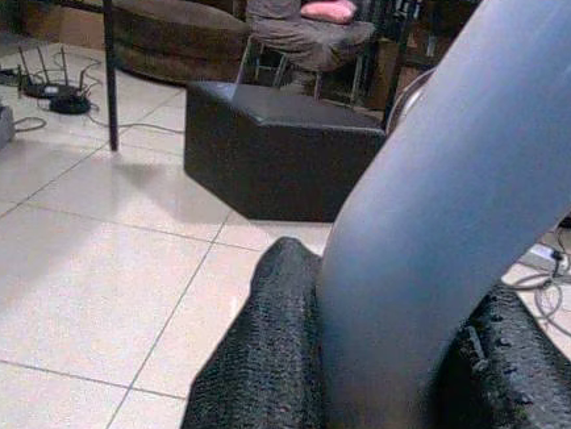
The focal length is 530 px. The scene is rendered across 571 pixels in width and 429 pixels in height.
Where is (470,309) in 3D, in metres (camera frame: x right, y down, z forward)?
(0.023, 0.012, 0.065)

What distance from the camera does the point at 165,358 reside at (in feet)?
3.197

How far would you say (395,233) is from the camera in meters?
0.065

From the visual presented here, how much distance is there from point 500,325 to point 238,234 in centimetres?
131.8

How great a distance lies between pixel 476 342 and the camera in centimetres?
6.5

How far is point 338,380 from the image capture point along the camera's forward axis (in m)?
0.074

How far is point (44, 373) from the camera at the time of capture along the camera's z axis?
91.6 cm

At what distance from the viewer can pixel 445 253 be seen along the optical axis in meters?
0.063

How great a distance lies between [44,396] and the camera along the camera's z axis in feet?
2.873

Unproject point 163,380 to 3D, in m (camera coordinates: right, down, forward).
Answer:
(-0.209, 0.288, 0.930)

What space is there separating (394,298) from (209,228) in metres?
1.334

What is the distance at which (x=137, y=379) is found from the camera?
0.927 m

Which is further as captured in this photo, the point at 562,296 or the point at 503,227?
the point at 562,296

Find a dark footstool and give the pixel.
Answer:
(278, 148)

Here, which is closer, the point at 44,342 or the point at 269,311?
the point at 269,311

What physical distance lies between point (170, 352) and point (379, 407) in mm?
969
